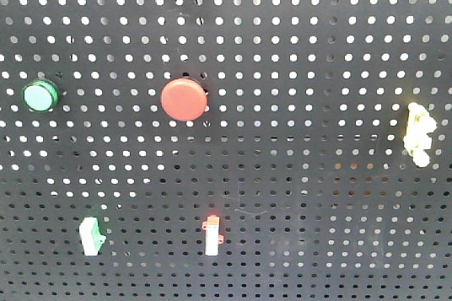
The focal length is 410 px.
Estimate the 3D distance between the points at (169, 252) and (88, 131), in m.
0.160
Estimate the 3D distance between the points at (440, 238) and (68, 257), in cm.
40.8
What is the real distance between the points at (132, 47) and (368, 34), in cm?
20.1
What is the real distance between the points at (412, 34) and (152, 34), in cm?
22.1
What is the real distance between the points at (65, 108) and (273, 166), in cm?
20.3
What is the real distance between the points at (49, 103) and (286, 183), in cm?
23.2
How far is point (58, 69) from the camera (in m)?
0.367
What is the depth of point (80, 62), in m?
0.364
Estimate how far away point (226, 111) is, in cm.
38.3
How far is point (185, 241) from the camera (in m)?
0.451
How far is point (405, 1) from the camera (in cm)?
34.0
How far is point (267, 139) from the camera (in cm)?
39.5
